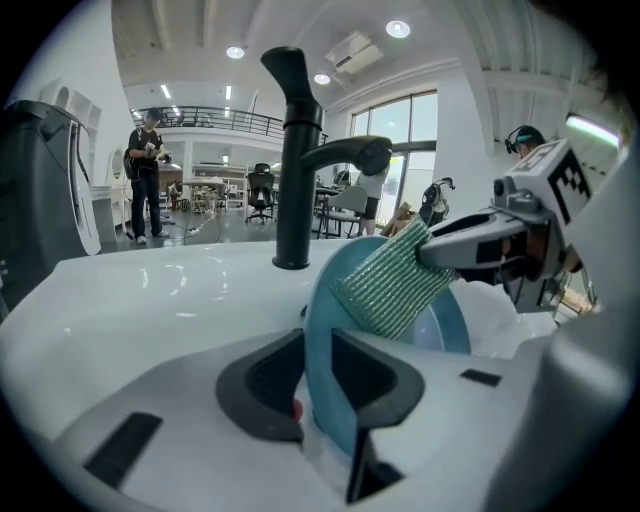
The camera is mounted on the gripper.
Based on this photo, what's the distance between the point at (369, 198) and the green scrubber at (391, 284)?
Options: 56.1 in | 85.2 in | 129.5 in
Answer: 85.2 in
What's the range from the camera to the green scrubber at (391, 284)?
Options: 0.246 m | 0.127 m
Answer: 0.127 m
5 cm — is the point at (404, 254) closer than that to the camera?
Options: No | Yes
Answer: No
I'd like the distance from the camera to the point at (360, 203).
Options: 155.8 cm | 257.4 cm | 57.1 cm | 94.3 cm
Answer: 155.8 cm
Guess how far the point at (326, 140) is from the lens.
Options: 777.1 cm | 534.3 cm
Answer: 534.3 cm
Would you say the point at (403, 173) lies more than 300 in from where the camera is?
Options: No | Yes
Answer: No
